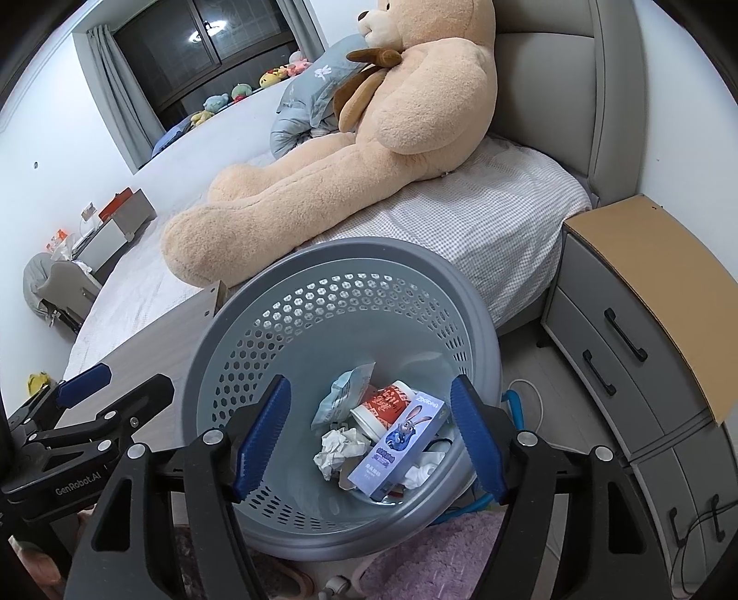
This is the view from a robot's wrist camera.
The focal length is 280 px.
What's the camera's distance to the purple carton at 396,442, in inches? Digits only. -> 12.5
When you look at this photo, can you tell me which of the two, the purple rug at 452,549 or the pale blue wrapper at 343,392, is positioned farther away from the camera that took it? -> pale blue wrapper
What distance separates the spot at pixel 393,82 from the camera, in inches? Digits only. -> 18.9
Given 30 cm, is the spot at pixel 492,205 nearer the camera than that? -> no
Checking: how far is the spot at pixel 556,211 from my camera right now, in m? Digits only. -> 0.442
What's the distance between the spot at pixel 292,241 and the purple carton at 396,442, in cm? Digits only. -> 39.1
